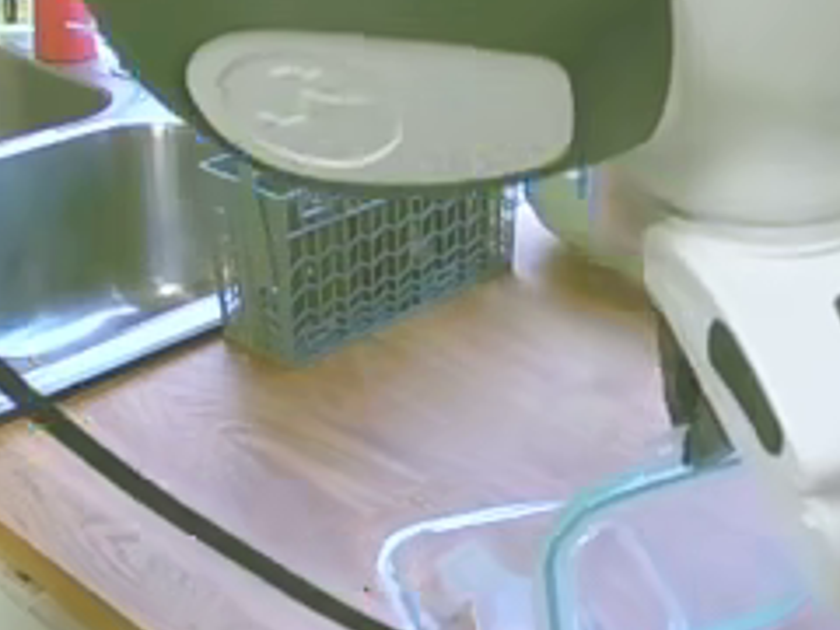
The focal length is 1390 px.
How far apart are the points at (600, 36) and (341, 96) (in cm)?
4.8
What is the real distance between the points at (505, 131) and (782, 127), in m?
0.06
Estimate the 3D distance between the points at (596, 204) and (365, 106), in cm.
10.2
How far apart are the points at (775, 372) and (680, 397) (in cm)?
17.3
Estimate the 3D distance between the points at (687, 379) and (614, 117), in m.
0.22
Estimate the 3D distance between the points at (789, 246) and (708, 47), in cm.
6.7
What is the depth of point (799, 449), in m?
0.30
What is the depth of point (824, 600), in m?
0.36
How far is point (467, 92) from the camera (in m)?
0.24
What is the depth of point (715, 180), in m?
0.29
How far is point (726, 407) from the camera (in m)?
0.39
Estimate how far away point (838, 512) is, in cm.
32.0
